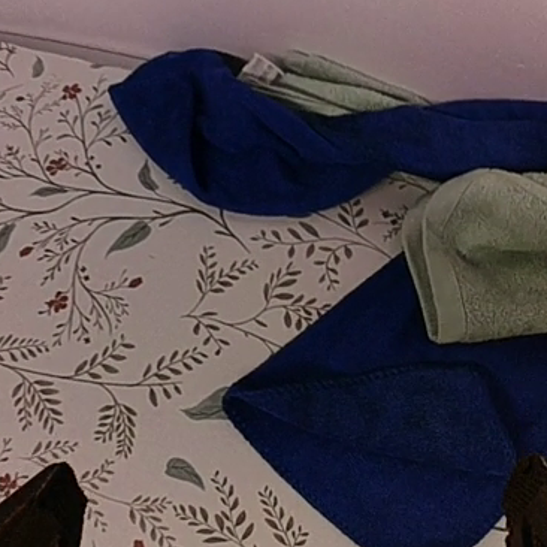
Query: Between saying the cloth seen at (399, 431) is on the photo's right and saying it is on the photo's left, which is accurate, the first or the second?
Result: The first
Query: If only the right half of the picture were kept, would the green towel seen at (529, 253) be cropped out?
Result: No
